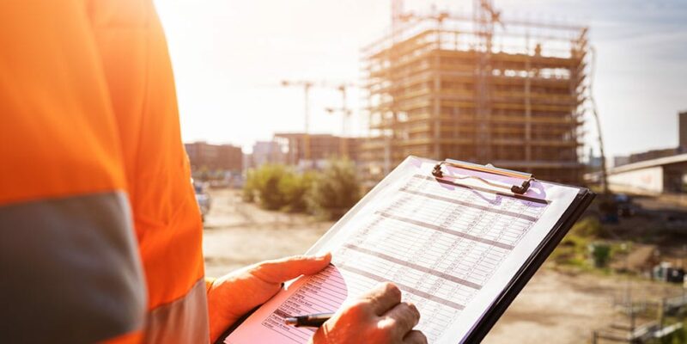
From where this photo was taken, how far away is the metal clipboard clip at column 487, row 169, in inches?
34.3 in.
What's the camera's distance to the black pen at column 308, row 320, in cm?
84.0 cm.
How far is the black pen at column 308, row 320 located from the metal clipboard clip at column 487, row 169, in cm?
26.0 cm.
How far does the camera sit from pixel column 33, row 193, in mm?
790 mm.
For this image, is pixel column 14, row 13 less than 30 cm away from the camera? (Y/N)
N.
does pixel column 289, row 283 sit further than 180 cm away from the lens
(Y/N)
N.
